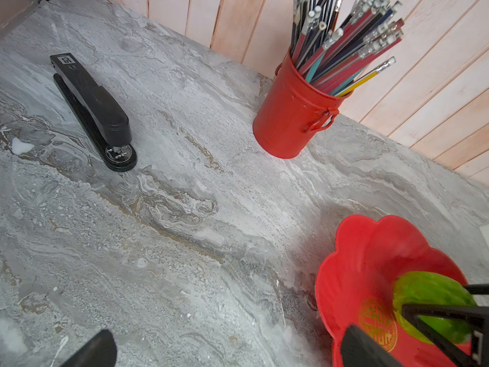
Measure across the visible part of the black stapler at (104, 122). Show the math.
Real span ≈ 15.3 cm
Endpoints: (62, 53), (132, 168)
Span in pixels = √((132 − 62)² + (168 − 53)²) = 135 px
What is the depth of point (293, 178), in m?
0.358
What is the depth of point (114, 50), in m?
0.352
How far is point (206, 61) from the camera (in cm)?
40.6
